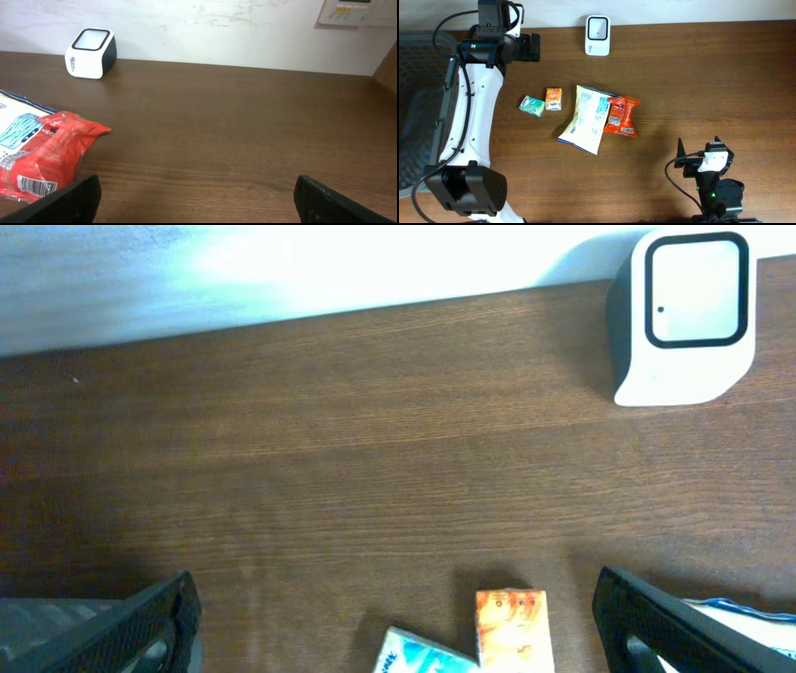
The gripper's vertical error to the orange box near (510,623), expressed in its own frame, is 17.9 centimetres down.
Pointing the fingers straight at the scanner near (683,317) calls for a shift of 22.1 centimetres right and 2.8 centimetres up.
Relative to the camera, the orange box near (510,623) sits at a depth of 30.4 centimetres.
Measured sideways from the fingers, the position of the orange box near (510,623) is 8.4 centimetres right.
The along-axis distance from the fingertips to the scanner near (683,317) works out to 25.5 centimetres.
